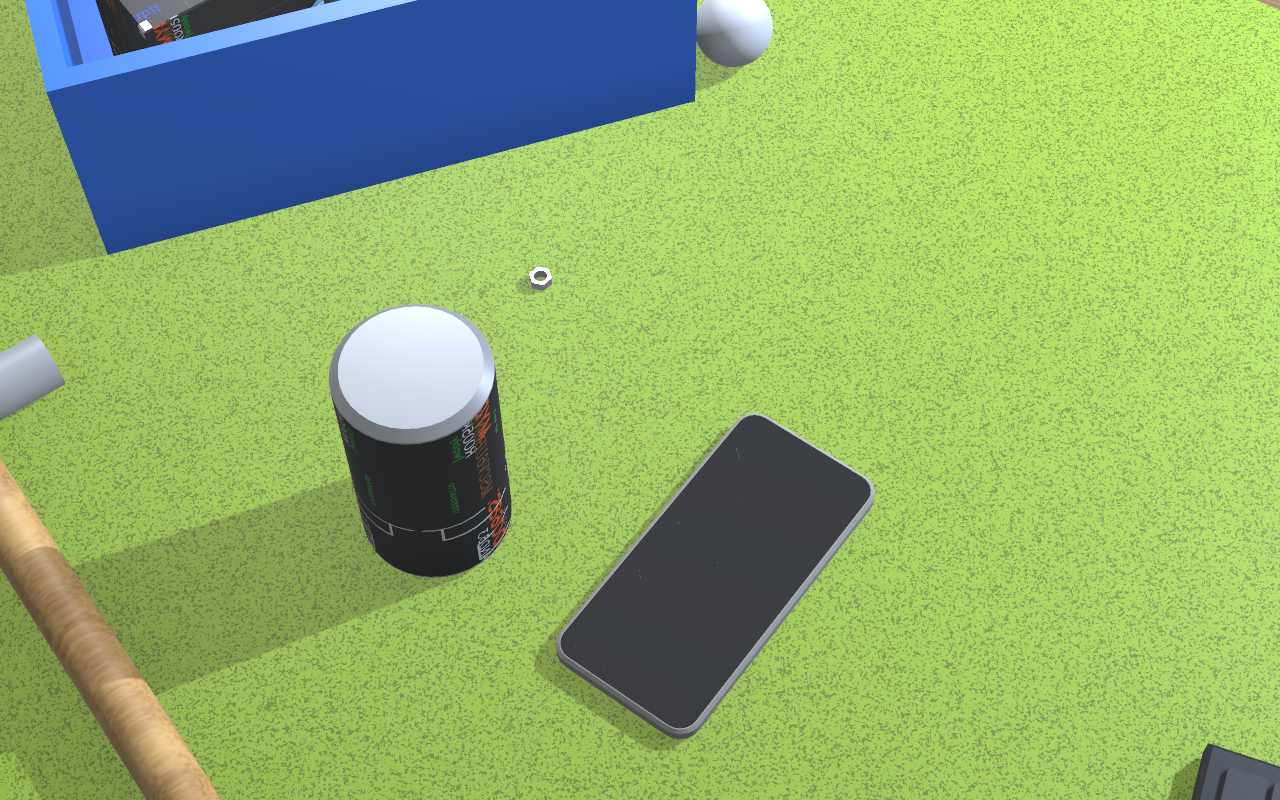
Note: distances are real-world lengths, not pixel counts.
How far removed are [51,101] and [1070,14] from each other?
0.52m

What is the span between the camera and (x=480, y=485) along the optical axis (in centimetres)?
86.9

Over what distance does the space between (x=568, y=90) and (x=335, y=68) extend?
4.84 inches

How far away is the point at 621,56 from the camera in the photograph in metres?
1.02

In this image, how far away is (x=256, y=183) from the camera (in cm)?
100.7

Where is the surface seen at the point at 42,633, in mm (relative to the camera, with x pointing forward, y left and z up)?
(892, 253, -99)

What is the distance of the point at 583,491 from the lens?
0.94 metres

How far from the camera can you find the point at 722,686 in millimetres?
883

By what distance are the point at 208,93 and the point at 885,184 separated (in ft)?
1.08

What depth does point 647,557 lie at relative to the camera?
0.92 m

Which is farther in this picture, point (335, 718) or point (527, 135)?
point (527, 135)

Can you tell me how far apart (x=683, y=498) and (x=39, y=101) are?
1.317ft

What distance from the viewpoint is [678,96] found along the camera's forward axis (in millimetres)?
1056

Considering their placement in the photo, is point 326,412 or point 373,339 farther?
point 326,412

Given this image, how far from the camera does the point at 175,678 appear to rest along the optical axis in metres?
0.90

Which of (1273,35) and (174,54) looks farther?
(1273,35)

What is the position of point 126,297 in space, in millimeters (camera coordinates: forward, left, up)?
(1001, 245, 49)
